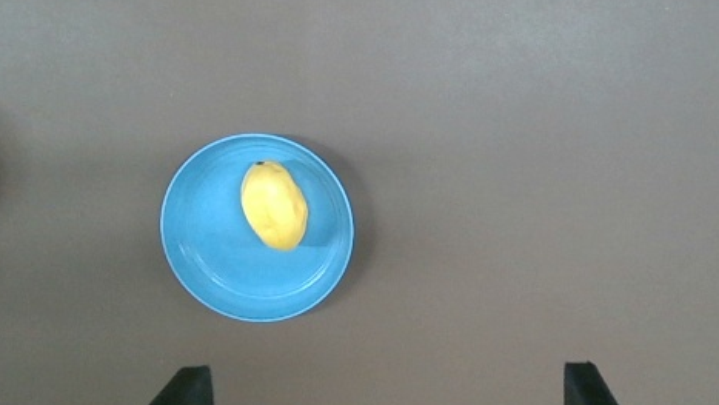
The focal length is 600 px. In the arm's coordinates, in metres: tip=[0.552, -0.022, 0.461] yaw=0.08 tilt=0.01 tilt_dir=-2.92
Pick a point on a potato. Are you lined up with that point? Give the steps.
Potato: pixel (273, 205)
Spot straight below the gripper: (420, 163)
Gap right in the picture ≈ -0.137 m
Gap up in the picture ≈ -0.029 m
Picture right, in the arm's axes = (cos(yaw), sin(yaw)) = (cos(0.08), sin(0.08)) = (0.997, 0.080)
Picture up, in the arm's axes = (-sin(yaw), cos(yaw)) = (-0.080, 0.997)
Move = gap right × picture right + gap up × picture up = -0.137 × (0.997, 0.080) + (-0.029) × (-0.080, 0.997) = (-0.134, -0.040) m
Target = tip + move = (0.552, -0.022) + (-0.134, -0.040) = (0.418, -0.062) m
Distance to move = √((-0.134)² + (-0.040)²) = 0.140 m
Lined up (within 0.02 m)? 0.140 ≥ 0.02, so no
